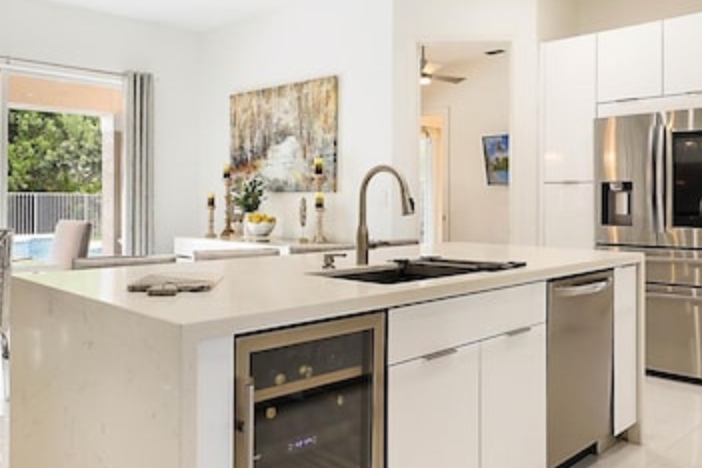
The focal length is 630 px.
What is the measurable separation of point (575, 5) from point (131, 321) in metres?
4.98

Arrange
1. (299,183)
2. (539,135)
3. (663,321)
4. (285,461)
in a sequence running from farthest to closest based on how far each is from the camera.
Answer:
(299,183) > (539,135) > (663,321) > (285,461)

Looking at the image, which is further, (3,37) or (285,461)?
(3,37)

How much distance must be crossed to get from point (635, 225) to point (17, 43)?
539cm

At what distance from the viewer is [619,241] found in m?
4.23

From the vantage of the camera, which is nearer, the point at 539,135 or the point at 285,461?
the point at 285,461

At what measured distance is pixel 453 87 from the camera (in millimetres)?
6894

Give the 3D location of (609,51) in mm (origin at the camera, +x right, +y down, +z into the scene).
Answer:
(1808, -1285, 4333)

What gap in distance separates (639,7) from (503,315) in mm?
3954

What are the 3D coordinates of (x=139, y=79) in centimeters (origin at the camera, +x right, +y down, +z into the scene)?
(-217, -159, 636)

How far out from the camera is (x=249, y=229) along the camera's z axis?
18.9 feet

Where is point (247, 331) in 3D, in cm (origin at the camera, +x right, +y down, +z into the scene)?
(-21, 20, 130)

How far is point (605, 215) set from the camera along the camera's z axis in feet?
14.1

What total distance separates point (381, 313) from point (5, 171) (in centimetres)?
540

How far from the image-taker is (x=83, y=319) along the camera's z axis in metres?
1.53

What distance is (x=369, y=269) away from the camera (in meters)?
2.22

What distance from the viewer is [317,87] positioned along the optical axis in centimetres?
554

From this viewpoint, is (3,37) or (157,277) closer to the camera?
(157,277)

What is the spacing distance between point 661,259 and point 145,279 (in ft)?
11.2

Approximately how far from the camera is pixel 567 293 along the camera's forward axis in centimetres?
236

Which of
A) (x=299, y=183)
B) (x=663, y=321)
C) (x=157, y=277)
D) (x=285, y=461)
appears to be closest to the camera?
(x=285, y=461)

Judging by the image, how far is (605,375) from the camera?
2625mm

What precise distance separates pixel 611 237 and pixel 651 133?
74cm
